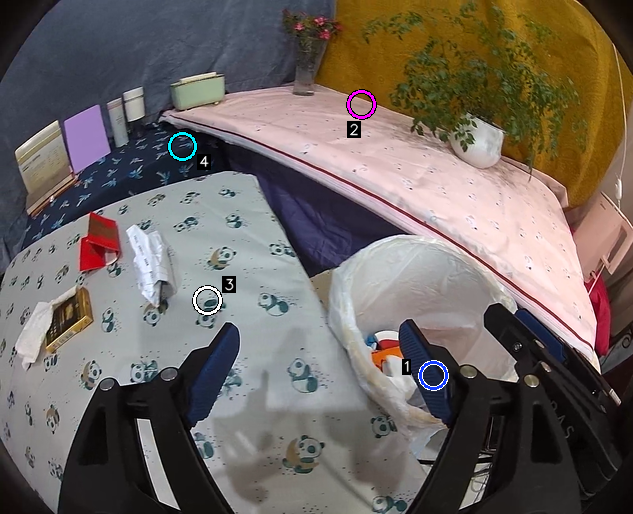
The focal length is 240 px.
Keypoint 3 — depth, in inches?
9.2 inches
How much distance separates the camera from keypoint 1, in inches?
2.9 inches
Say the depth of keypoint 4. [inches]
23.0 inches
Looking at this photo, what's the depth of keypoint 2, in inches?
33.3 inches
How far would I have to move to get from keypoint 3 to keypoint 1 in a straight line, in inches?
8.8 inches
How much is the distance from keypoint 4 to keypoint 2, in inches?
27.5 inches
